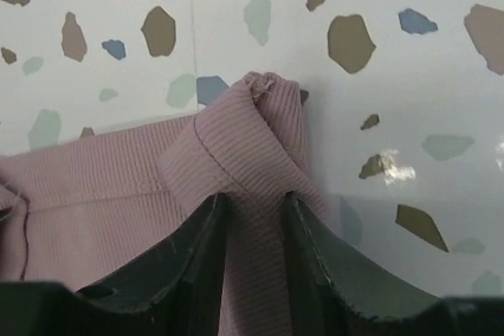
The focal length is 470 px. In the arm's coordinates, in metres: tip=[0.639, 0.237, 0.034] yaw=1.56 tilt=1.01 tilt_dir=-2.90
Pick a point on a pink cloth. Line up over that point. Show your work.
Pink cloth: at (65, 213)
Going straight down, the gripper lands at: (253, 206)
Gap right in the picture ≈ -0.081 m
Gap up in the picture ≈ -0.004 m
Picture right, in the arm's axes = (cos(yaw), sin(yaw)) = (cos(1.56), sin(1.56)) = (0.011, 1.000)
Picture up, in the arm's axes = (-sin(yaw), cos(yaw)) = (-1.000, 0.011)
Move = gap right · picture right + gap up · picture up = -0.081 · (0.011, 1.000) + (-0.004) · (-1.000, 0.011) = (0.003, -0.081) m
Goal = tip + move = (0.639, 0.237) + (0.003, -0.081) = (0.642, 0.156) m
Distance to move = √(0.003² + (-0.081)²) = 0.081 m
Lined up already (within 0.02 m)? 0.081 ≥ 0.02, so no
